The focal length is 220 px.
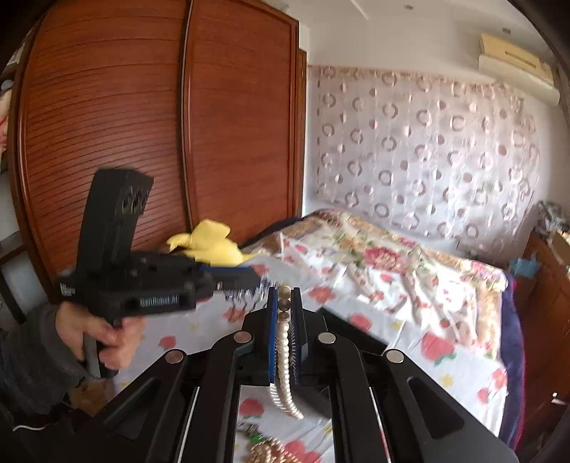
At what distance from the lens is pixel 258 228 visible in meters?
1.281

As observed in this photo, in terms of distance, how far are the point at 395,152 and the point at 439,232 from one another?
33.16 inches

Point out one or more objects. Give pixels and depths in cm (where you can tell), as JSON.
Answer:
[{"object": "wooden wardrobe", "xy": [143, 124], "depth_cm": 62.3}, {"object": "silvery chain", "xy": [249, 294]}, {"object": "cream pearl necklace", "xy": [284, 342]}]

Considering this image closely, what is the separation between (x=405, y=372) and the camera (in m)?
0.053

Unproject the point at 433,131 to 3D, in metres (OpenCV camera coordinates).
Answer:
(1.271, -0.925, 1.377)

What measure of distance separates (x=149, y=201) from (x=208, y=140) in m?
0.357

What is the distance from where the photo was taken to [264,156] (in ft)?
3.741

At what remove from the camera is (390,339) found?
0.338 meters

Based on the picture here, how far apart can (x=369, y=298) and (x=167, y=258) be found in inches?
30.59

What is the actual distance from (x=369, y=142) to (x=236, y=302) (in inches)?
76.30

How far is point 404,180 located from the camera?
5.642 ft

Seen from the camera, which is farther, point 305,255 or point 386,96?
point 386,96

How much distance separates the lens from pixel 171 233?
2.891ft

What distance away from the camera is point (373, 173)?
74.63 inches

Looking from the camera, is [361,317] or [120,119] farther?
[120,119]

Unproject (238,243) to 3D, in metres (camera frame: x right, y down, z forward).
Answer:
(-0.250, 0.019, 1.183)

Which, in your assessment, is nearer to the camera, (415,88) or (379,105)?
(415,88)

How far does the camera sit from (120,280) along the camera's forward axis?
4.71 inches
